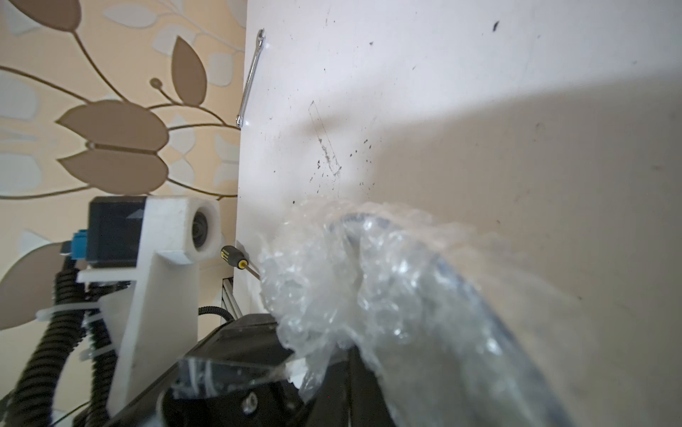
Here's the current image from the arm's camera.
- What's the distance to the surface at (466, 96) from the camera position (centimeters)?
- That's 11.0 centimetres.
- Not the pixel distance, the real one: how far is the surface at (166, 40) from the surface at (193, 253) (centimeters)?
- ~52.3 centimetres
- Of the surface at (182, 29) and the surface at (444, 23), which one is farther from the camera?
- The surface at (182, 29) is deeper.
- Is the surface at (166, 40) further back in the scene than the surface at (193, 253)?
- Yes
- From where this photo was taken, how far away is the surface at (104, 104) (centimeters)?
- Somewhere near 41.3 centimetres.
